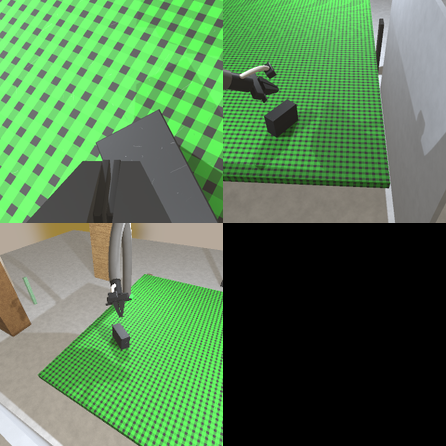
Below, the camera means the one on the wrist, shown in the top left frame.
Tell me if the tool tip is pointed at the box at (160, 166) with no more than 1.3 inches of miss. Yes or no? no
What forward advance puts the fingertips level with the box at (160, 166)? 6.5 centimetres
